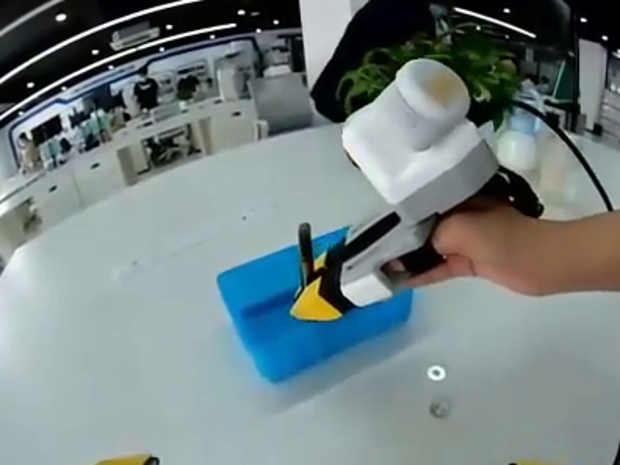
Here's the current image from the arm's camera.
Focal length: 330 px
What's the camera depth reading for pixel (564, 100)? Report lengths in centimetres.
132.0 cm.

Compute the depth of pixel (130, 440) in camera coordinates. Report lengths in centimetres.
22.3 cm.

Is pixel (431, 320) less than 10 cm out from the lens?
No.

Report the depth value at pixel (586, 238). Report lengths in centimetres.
14.4 cm.

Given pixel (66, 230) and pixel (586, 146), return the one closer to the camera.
Pixel (66, 230).

